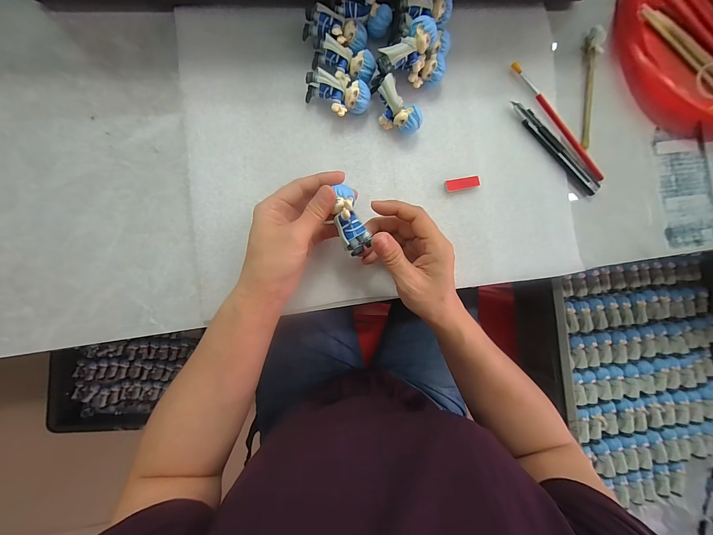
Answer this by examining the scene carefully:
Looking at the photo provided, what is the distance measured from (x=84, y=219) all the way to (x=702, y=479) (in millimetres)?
1113

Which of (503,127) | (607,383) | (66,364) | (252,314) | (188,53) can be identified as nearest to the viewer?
(252,314)

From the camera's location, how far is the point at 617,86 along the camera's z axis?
1.178ft

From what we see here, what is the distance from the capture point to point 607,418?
0.55 meters

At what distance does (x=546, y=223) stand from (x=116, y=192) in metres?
0.45

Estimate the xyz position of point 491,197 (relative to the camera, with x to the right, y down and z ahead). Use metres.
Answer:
(0.149, -0.077, 0.332)

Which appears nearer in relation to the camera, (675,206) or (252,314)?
(252,314)

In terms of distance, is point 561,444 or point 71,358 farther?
point 71,358

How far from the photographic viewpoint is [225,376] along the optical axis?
255 mm

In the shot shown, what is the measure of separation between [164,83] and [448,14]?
29.9 cm

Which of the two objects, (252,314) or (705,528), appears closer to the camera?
(252,314)

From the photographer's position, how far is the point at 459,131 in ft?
1.08

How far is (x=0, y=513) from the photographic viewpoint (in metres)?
1.20

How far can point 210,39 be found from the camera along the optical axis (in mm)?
300

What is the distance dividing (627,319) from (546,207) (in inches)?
15.95

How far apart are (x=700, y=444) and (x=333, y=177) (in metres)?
0.87

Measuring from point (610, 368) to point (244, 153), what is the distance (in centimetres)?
70.4

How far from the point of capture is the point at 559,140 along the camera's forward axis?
341mm

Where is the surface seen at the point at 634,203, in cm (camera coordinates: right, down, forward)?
(32.9, -7.5, 35.5)

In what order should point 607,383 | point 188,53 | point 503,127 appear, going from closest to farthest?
point 188,53
point 503,127
point 607,383

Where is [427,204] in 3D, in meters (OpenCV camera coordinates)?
(0.077, -0.068, 0.323)

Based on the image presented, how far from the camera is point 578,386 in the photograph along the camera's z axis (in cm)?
54.2

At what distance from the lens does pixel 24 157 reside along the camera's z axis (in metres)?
0.28
